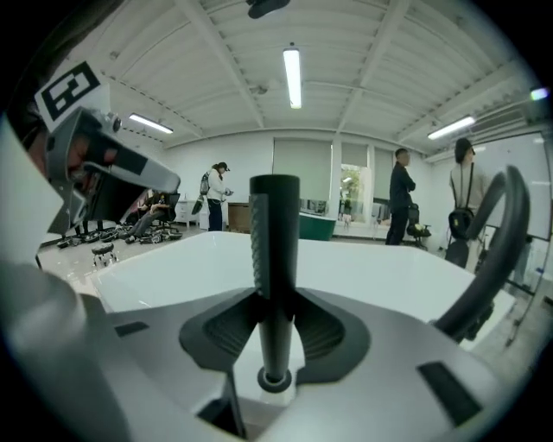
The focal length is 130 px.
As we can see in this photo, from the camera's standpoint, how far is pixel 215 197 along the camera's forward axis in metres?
2.321

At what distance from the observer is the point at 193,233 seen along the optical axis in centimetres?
290.2

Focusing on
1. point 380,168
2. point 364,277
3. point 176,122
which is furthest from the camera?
point 380,168

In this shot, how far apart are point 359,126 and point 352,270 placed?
367.8 cm

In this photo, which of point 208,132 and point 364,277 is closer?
point 364,277

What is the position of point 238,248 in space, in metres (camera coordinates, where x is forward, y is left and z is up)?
(0.721, 0.216, -0.144)

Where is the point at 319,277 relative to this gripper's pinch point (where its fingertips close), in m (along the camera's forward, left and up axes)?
(0.451, -0.201, -0.197)

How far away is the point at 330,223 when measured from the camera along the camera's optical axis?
256.6 centimetres

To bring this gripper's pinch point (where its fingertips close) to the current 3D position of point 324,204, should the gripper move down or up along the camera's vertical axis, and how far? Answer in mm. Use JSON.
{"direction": "up", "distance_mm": 560}

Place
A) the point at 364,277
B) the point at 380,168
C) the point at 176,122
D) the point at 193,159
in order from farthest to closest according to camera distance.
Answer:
the point at 193,159 > the point at 380,168 > the point at 176,122 > the point at 364,277

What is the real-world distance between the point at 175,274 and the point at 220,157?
3920mm

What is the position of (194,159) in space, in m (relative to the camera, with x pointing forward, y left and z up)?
(3.562, 2.639, 2.056)

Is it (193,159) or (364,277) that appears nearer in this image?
(364,277)

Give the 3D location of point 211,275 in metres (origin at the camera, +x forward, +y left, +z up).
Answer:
(0.547, 0.305, -0.246)

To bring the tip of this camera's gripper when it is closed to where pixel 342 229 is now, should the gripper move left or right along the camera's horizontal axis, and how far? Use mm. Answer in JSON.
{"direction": "right", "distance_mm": 1714}

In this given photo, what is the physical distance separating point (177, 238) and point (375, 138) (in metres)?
5.437

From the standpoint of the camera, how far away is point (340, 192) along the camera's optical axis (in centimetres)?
317.1

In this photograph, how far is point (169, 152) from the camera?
363.2cm

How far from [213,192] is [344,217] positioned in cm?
312.8

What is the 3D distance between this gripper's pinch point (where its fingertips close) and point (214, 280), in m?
0.543

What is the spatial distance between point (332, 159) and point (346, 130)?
822 mm

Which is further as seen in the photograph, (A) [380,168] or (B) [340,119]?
(A) [380,168]

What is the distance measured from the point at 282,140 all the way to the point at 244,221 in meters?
2.432

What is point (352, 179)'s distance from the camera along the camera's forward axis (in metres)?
3.091

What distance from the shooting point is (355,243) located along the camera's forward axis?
2.902m

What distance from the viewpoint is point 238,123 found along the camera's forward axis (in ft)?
9.702

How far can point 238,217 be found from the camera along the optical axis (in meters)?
2.996
